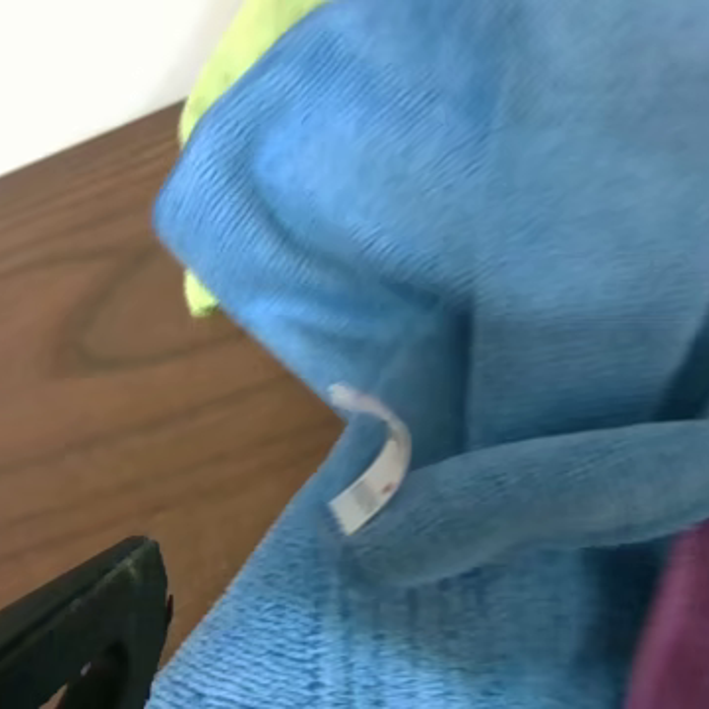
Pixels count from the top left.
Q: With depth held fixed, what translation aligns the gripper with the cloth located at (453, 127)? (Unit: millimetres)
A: right 4 mm, up 56 mm
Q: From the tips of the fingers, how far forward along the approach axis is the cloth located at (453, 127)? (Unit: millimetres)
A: 99 mm
